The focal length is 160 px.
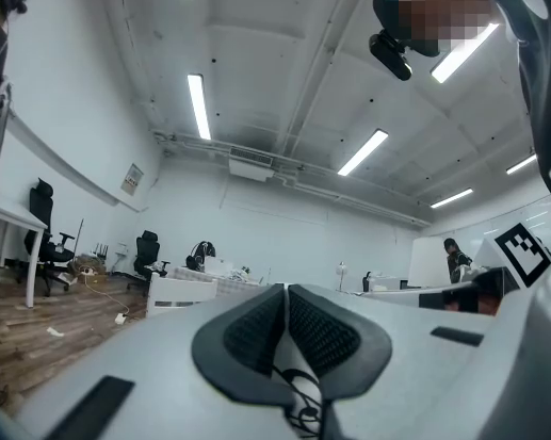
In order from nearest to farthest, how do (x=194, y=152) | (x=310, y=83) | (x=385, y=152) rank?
1. (x=310, y=83)
2. (x=385, y=152)
3. (x=194, y=152)

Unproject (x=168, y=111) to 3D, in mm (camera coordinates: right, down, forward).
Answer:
(-2219, -2164, 2636)

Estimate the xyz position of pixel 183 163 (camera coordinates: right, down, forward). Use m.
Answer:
(-2.321, -1.385, 3.720)

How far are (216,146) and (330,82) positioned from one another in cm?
261.7

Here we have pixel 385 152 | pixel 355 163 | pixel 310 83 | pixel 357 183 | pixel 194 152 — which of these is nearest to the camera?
pixel 310 83

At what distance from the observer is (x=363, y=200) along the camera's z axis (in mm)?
3985

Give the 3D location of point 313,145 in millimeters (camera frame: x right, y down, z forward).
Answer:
(866, -1712, 3451)

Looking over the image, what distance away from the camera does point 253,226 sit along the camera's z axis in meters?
3.742

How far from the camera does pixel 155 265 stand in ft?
8.973

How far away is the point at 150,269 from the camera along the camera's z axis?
2.637 m

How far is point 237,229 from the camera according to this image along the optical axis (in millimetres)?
3645

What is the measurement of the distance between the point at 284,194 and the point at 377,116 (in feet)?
9.041

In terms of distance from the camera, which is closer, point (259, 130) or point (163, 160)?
point (259, 130)

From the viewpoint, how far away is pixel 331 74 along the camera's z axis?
1.853 meters

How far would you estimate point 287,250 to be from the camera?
3766mm

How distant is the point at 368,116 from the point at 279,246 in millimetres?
3316

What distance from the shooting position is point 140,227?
10.219 ft

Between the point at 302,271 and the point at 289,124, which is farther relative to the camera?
the point at 302,271

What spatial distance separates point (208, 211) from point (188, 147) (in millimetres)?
1494

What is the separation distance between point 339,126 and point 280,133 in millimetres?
1205

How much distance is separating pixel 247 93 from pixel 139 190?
9.639 ft

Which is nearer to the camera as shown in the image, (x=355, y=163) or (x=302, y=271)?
(x=355, y=163)

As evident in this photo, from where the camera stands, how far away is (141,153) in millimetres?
2710
